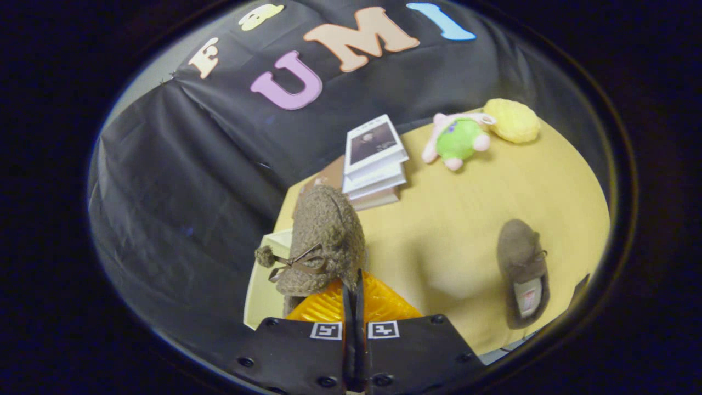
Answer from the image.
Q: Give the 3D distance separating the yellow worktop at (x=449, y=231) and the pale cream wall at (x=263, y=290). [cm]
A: 42.8 centimeters.
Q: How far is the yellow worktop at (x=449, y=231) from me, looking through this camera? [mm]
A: 322 millimeters.
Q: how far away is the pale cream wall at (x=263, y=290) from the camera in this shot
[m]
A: 0.324 meters.
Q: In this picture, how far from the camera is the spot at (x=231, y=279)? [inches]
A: 23.8 inches.
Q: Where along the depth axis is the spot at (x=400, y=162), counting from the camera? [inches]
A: 16.4 inches.
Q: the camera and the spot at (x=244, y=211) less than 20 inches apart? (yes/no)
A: No.
